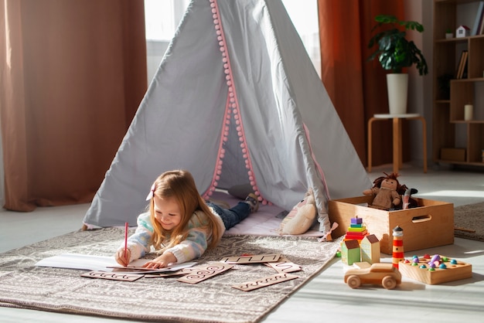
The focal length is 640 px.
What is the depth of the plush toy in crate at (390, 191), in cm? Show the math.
Edges: (363, 191), (417, 191)
Real span: about 22.5 cm
Span in pixels = 417 - 363 = 54 px
Depth = focal length * real span / span in pixels = 640 * 22.5 / 54 = 266.7 cm
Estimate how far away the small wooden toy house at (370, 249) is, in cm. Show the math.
Edges: (371, 234), (371, 264)
Real span: about 10.3 cm
Span in pixels = 264 - 234 = 30 px
Depth = focal length * real span / span in pixels = 640 * 10.3 / 30 = 219.7 cm
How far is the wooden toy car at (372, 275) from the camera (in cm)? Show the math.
Edges: (344, 275), (401, 276)
Real span: about 17.8 cm
Span in pixels = sqrt((401 - 344)^2 + (276 - 275)^2) = 57 px
Depth = focal length * real span / span in pixels = 640 * 17.8 / 57 = 199.9 cm
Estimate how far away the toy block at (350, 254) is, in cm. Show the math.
Edges: (350, 240), (350, 265)
Real span: about 8.8 cm
Span in pixels = 265 - 240 = 25 px
Depth = focal length * real span / span in pixels = 640 * 8.8 / 25 = 225.3 cm
